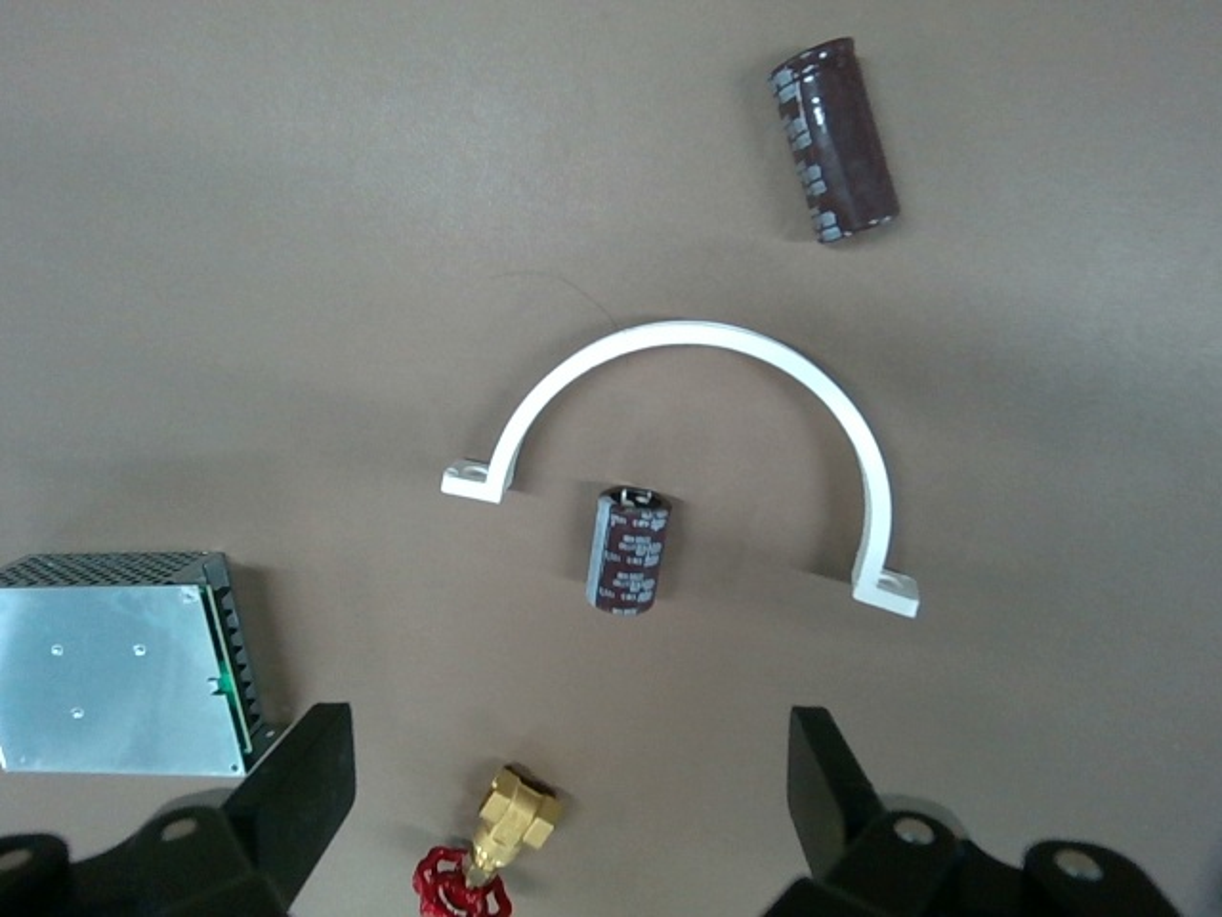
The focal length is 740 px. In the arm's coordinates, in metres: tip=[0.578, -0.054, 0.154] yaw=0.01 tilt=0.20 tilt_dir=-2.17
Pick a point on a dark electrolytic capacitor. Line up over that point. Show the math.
Dark electrolytic capacitor: pixel (632, 549)
Spot straight below the gripper: (628, 539)
Error right in the image ≈ 0.002 m
Error up in the image ≈ -0.004 m
Image right, in the arm's axes = (cos(yaw), sin(yaw)) = (cos(0.01), sin(0.01)) = (1.000, 0.010)
Image up, in the arm's axes = (-sin(yaw), cos(yaw)) = (-0.010, 1.000)
Move = error right * image right + error up * image up = 0.002 * (1.000, 0.010) + (-0.004) * (-0.010, 1.000) = (0.002, -0.004) m
New position = tip + move = (0.578, -0.054) + (0.002, -0.004) = (0.580, -0.058) m
Length of the move = sqrt(0.002^2 + (-0.004)^2) = 0.004 m
Lined up to begin with (within 0.02 m)? 0.004 < 0.02, so yes
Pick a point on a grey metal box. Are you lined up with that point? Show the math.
Grey metal box: pixel (115, 660)
Spot straight below the gripper: (628, 539)
Error right in the image ≈ -0.234 m
Error up in the image ≈ -0.060 m
Image right, in the arm's axes = (cos(yaw), sin(yaw)) = (cos(0.01), sin(0.01)) = (1.000, 0.010)
Image up, in the arm's axes = (-sin(yaw), cos(yaw)) = (-0.010, 1.000)
Move = error right * image right + error up * image up = -0.234 * (1.000, 0.010) + (-0.060) * (-0.010, 1.000) = (-0.233, -0.062) m
New position = tip + move = (0.578, -0.054) + (-0.233, -0.062) = (0.345, -0.116) m
Length of the move = sqrt((-0.233)^2 + (-0.062)^2) = 0.241 m
Lined up (within 0.02 m)? 0.241 >= 0.02, so no
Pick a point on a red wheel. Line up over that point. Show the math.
Red wheel: pixel (455, 889)
Spot straight below the gripper: (628, 539)
Error right in the image ≈ -0.090 m
Error up in the image ≈ -0.185 m
Image right, in the arm's axes = (cos(yaw), sin(yaw)) = (cos(0.01), sin(0.01)) = (1.000, 0.010)
Image up, in the arm's axes = (-sin(yaw), cos(yaw)) = (-0.010, 1.000)
Move = error right * image right + error up * image up = -0.090 * (1.000, 0.010) + (-0.185) * (-0.010, 1.000) = (-0.088, -0.186) m
New position = tip + move = (0.578, -0.054) + (-0.088, -0.186) = (0.490, -0.240) m
Length of the move = sqrt((-0.088)^2 + (-0.186)^2) = 0.206 m
Lined up to begin with (within 0.02 m)? 0.206 >= 0.02, so no
